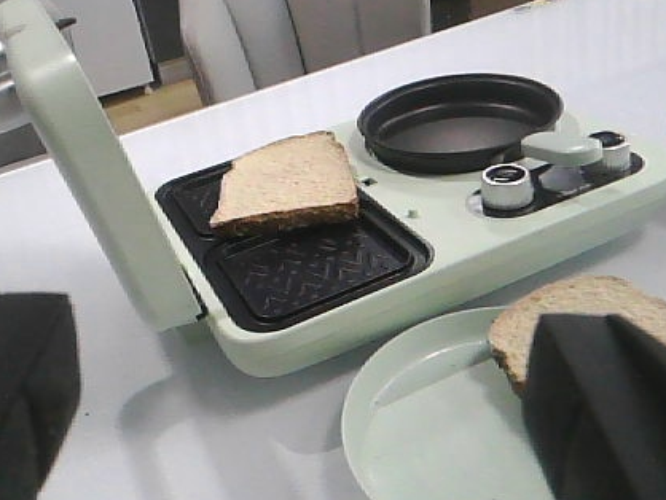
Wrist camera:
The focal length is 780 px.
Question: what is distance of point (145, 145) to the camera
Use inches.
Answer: It's about 35.0 in away.

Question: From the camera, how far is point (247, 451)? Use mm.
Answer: 465 mm or so.

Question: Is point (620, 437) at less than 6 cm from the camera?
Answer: no

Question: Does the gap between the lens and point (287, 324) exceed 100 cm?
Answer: no

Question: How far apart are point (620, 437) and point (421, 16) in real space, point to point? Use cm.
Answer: Straight line: 141.8 cm.

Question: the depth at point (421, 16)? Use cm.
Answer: Close to 142.3 cm.

